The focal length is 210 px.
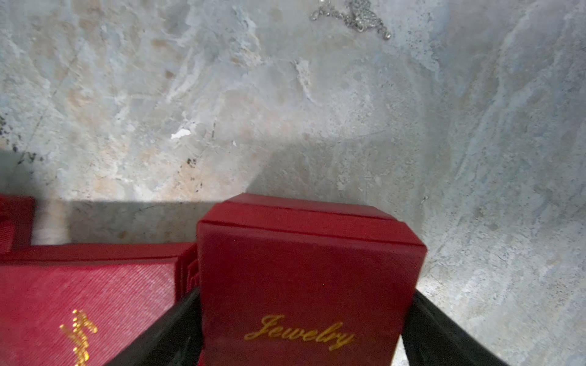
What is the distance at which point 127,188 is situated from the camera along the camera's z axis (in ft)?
0.394

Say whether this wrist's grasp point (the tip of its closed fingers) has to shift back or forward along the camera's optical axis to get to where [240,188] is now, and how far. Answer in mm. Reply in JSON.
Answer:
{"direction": "forward", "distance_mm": 29}

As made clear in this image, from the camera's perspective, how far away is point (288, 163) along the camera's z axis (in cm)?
12.5

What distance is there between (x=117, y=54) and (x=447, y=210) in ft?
0.709

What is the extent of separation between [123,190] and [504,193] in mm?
236

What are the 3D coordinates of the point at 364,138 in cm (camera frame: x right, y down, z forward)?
(4.1, -2.4, 12.7)

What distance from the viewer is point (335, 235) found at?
0.257ft

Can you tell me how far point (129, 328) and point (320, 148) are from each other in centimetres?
12.3

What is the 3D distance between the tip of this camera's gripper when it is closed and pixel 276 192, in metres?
0.055

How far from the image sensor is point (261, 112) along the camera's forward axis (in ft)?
0.403

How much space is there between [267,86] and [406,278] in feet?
0.377

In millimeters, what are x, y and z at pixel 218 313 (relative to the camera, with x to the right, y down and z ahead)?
(-32, 49, 82)

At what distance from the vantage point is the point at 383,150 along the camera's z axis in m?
0.128

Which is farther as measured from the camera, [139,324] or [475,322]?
[475,322]

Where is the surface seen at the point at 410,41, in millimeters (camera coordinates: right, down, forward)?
(69, -80, 126)

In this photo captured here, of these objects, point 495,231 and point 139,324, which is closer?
point 139,324

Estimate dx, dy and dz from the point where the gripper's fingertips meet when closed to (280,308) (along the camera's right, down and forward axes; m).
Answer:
(-0.008, -0.003, -0.014)

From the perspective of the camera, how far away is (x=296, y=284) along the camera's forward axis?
8.0 centimetres

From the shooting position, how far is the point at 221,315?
82 mm

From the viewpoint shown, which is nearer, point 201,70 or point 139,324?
point 139,324

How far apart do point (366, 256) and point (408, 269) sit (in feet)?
0.058

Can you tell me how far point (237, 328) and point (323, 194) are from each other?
0.076 metres

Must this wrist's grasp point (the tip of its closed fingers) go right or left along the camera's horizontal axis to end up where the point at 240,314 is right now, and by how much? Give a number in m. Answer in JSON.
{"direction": "left", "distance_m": 0.024}

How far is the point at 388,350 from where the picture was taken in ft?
0.289

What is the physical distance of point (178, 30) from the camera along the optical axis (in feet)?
0.388
